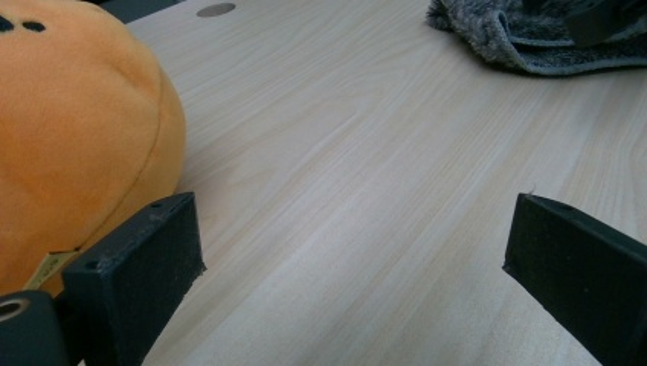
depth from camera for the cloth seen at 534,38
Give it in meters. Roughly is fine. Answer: 0.23
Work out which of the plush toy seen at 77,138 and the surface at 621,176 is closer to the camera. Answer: plush toy seen at 77,138
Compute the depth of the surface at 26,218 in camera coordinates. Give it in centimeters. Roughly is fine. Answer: 11
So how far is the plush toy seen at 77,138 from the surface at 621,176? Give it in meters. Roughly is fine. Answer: 0.24
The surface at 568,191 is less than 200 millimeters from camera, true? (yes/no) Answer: yes
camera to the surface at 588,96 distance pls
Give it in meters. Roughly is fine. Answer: 0.21
